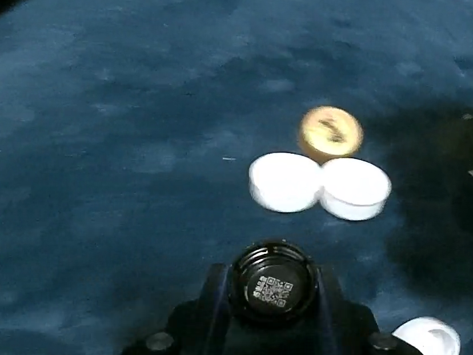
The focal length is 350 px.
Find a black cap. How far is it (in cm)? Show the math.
Location: (272, 290)
Opposite edges: (232, 282), (315, 282)
Span in the image = 315 - 232 = 83 px
True span ≈ 2.8 cm
Depth = focal length · true span / span in the image = 350 · 2.8 / 83 = 11.8 cm
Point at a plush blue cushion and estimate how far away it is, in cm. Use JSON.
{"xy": [69, 194], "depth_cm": 15.7}
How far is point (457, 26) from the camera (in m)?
0.274
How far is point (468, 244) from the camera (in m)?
0.159
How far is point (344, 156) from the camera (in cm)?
16.9
